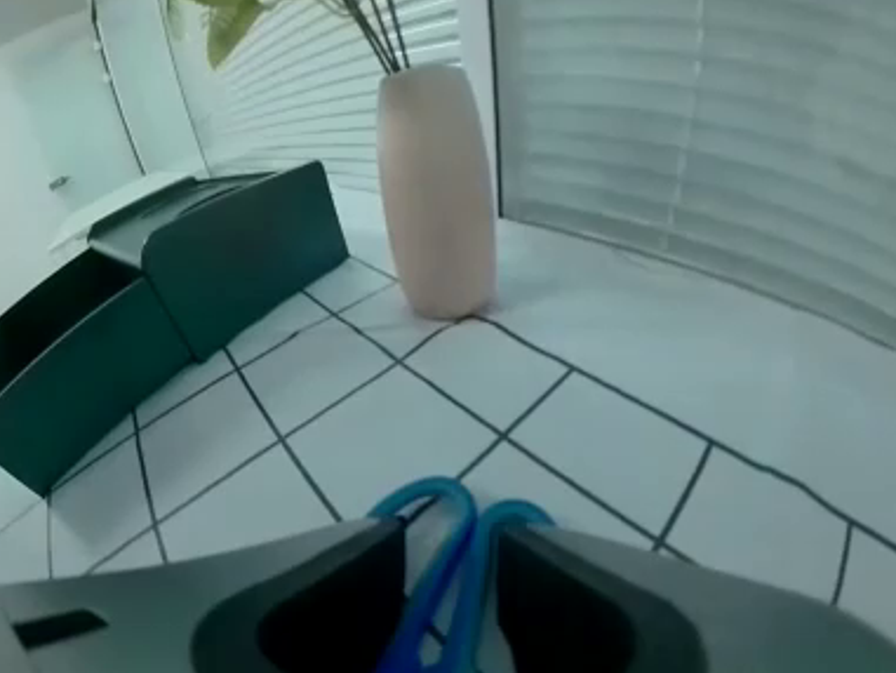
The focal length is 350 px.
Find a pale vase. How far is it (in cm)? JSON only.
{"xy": [440, 187], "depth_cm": 15.8}
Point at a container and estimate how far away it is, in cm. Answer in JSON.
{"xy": [149, 316], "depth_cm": 16.1}
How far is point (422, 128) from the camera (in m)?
0.143
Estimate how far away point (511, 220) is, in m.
0.356
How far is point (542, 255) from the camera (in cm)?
26.2
